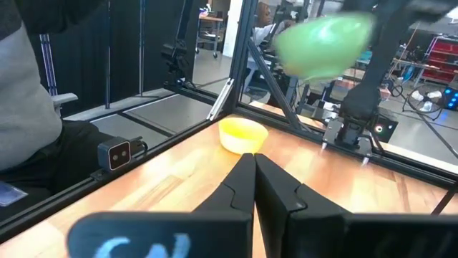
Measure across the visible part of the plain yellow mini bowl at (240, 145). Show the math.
Actual size ≈ 11.8 cm
Opposite edges: (220, 136), (267, 136)
Size in pixels = 267 - 220 = 47 px
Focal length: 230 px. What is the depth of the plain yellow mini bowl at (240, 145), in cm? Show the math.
Depth = focal length * actual size / size in pixels = 230 * 11.8 / 47 = 57.7 cm
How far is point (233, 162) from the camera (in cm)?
53.3
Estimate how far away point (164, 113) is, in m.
2.68
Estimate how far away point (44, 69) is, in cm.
197.0
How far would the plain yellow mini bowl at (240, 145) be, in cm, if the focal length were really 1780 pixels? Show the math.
Depth = focal length * actual size / size in pixels = 1780 * 11.8 / 47 = 446.9 cm
